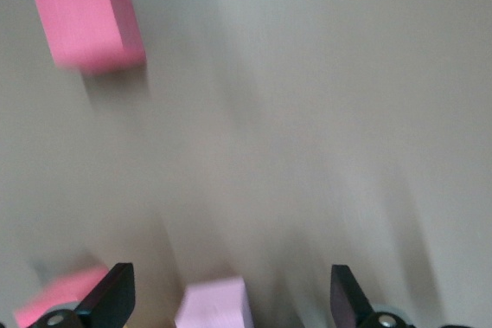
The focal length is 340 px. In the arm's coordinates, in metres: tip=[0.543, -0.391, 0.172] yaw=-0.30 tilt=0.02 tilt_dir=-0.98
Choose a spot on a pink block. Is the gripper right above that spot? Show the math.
Pink block: at (84, 8)
Going straight down, the gripper lands at: (241, 200)
Gap right in the picture ~ -0.119 m
Gap up in the picture ~ 0.171 m
Picture right, in the arm's axes = (cos(yaw), sin(yaw)) = (cos(-0.30), sin(-0.30)) = (0.955, -0.296)
Picture up, in the arm's axes = (-sin(yaw), cos(yaw)) = (0.296, 0.955)
Move = gap right * picture right + gap up * picture up = -0.119 * (0.955, -0.296) + 0.171 * (0.296, 0.955) = (-0.063, 0.199) m
New position = tip + move = (0.543, -0.391) + (-0.063, 0.199) = (0.480, -0.192) m
Distance to move = sqrt((-0.063)**2 + 0.199**2) = 0.209 m
Lined up (within 0.02 m)? 0.209 >= 0.02, so no
